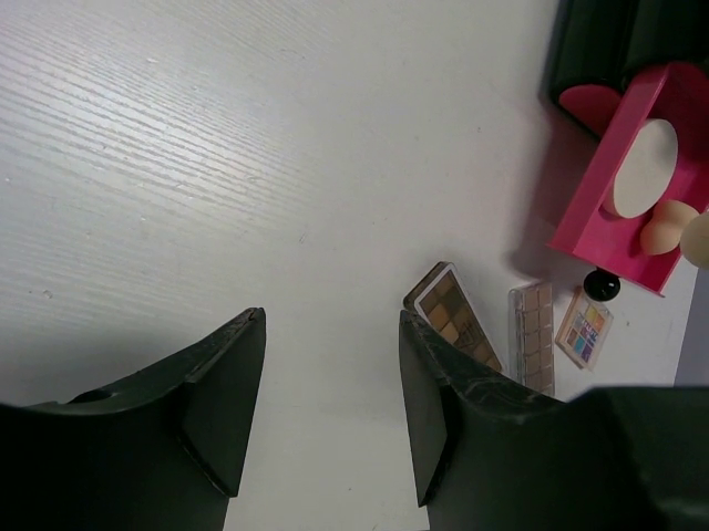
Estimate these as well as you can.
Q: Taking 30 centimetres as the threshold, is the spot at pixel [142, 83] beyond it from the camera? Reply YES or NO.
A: NO.
